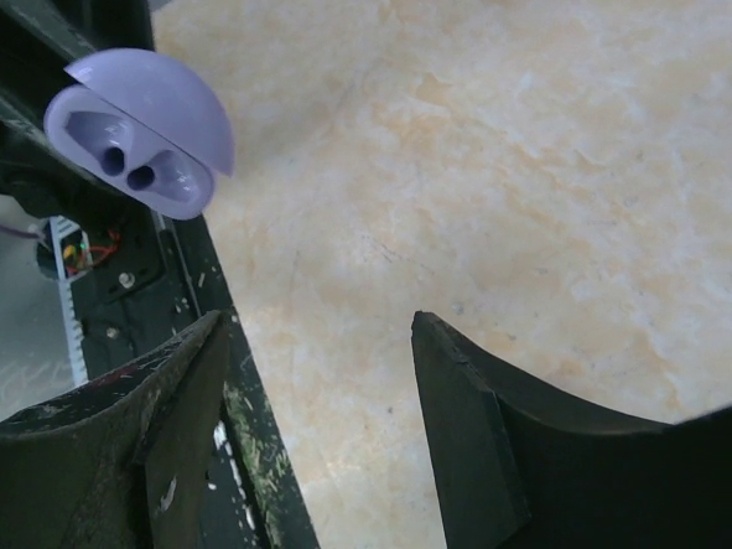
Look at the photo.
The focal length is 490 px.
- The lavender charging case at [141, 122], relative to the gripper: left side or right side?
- left
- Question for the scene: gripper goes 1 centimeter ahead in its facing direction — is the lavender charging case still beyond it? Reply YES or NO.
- YES
